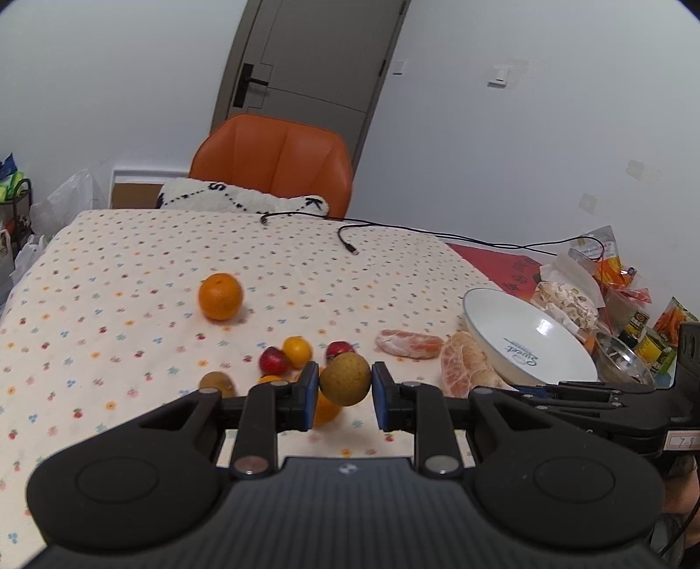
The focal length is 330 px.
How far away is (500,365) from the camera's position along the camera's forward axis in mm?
301

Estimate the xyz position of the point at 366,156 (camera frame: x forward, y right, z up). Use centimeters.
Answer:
(179.7, 10.9, 79.9)

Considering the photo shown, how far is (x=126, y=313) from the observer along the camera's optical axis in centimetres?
24.2

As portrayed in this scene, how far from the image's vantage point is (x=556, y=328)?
0.41 metres

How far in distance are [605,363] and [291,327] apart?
43.5 centimetres

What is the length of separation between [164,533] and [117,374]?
20.5cm

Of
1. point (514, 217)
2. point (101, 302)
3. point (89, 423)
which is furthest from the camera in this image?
point (514, 217)

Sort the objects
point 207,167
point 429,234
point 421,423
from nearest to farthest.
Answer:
point 421,423
point 429,234
point 207,167

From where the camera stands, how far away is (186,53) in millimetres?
1113

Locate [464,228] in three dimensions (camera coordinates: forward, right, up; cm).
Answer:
(123.4, 46.6, 25.5)

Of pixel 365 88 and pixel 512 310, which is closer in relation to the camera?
pixel 512 310

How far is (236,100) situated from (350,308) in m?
1.52

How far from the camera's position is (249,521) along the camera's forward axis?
0.141 feet

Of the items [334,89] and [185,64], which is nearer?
[185,64]

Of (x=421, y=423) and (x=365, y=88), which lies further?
(x=365, y=88)

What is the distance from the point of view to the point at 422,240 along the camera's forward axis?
26.92 inches

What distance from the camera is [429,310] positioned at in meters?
0.41

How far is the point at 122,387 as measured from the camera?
0.18 meters

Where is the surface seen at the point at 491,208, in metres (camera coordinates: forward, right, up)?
(1.115, 0.537, 0.313)

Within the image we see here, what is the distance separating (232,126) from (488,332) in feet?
2.91

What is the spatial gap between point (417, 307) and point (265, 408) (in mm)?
343

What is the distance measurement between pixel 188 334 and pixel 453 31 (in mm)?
1707

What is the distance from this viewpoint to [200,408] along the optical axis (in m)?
0.08
